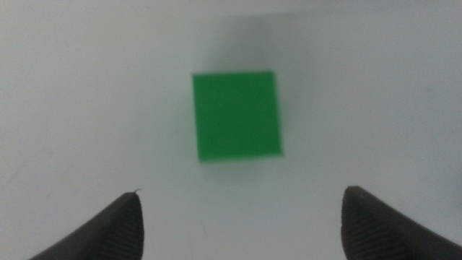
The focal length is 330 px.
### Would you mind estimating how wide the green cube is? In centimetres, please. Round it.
5 centimetres wide.

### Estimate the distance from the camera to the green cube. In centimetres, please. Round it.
19 centimetres.

